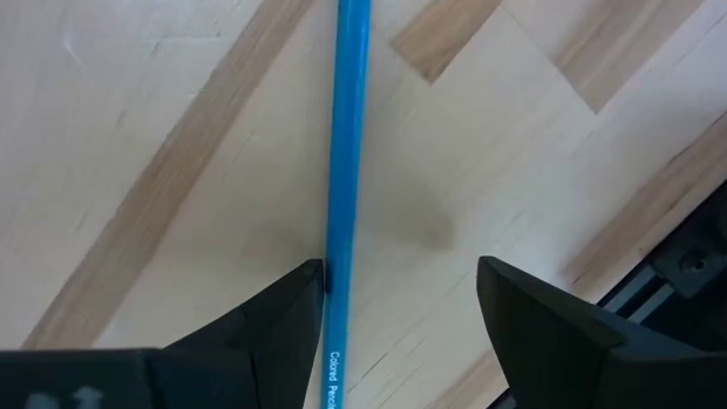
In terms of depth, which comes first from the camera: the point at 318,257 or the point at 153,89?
point at 153,89

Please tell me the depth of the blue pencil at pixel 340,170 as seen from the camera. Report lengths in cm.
9.8

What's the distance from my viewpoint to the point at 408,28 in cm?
9.2

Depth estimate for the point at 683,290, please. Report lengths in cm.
12.7

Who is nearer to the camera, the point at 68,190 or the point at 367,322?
point at 68,190

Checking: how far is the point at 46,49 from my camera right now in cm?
8.3

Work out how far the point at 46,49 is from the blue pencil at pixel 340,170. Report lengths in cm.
7.0

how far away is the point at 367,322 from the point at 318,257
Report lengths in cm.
2.8

